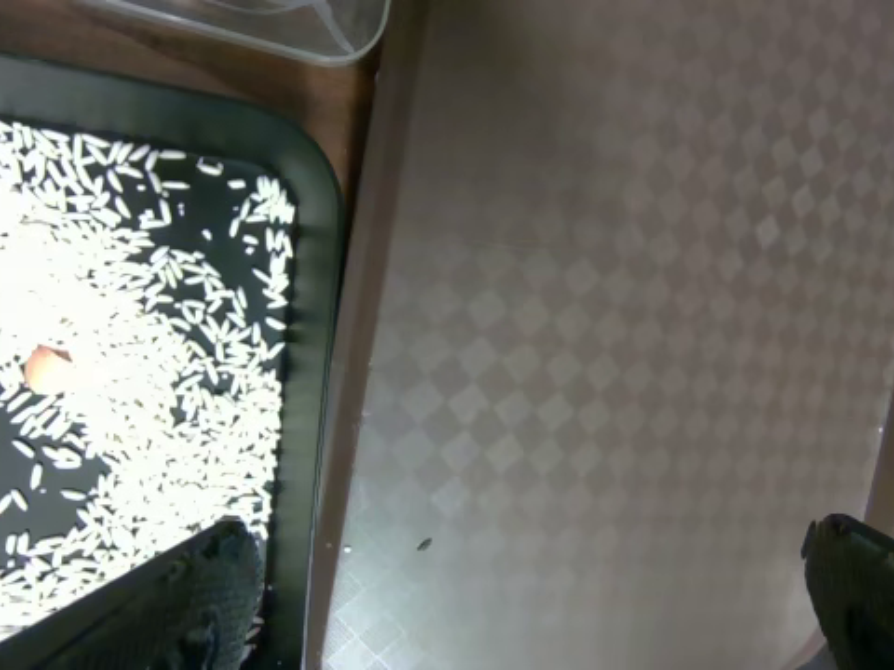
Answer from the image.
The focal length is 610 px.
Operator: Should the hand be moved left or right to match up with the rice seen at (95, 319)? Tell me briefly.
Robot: I'm going with left.
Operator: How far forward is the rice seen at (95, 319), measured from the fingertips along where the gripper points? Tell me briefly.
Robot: 3.3 inches ahead.
